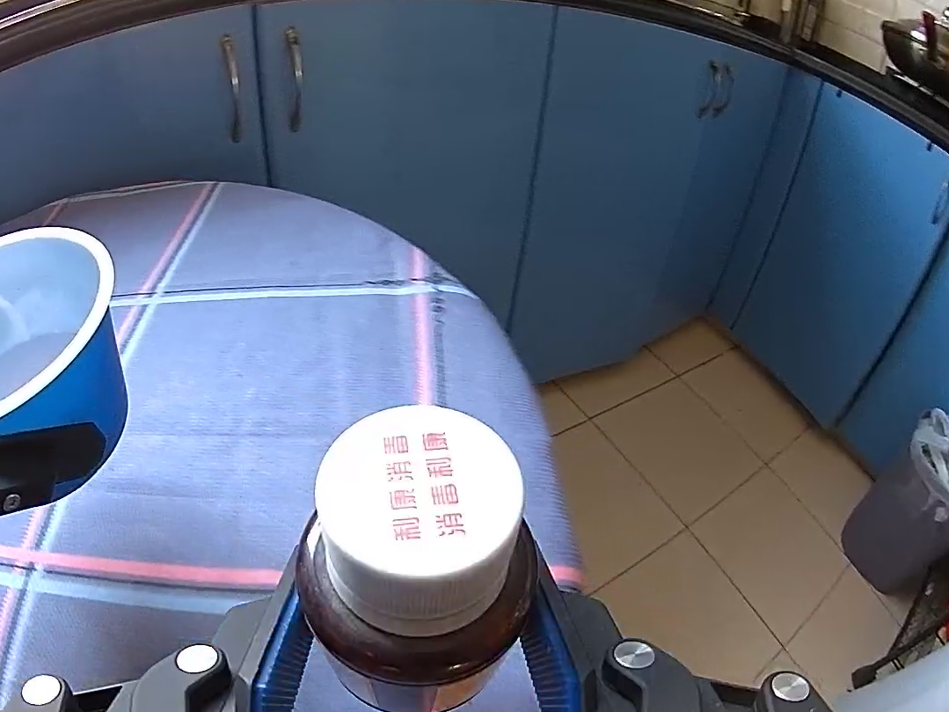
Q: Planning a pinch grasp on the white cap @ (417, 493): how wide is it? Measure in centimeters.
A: 2.7 centimeters
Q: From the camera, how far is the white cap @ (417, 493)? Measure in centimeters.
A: 7.4 centimeters
